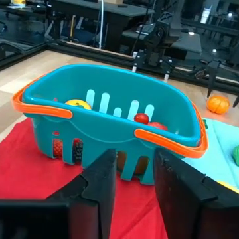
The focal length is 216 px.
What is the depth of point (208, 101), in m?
0.556
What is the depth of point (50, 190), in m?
0.255
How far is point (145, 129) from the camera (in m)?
0.221
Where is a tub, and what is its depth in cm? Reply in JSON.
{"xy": [111, 123], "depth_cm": 22.4}
